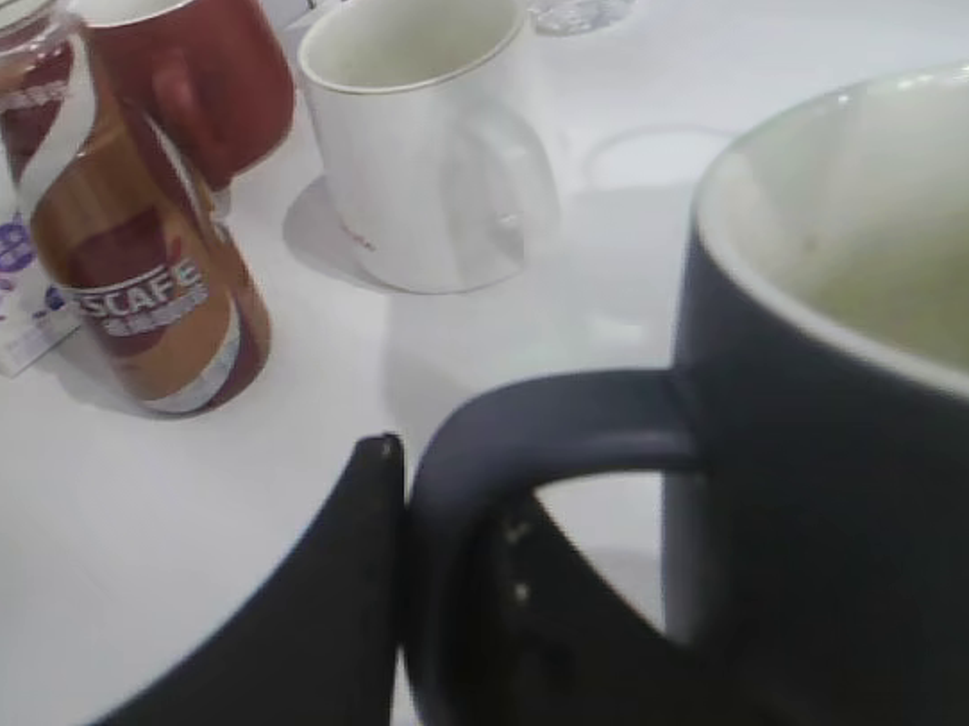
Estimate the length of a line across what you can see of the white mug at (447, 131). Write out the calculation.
Real size ≈ 7.3 cm
Endpoints: (321, 155), (524, 117)
Apparent size = sqrt((524 - 321)^2 + (155 - 117)^2) = 207 px
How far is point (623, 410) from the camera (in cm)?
9.3
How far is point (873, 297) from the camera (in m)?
0.130
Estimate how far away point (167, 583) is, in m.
0.259
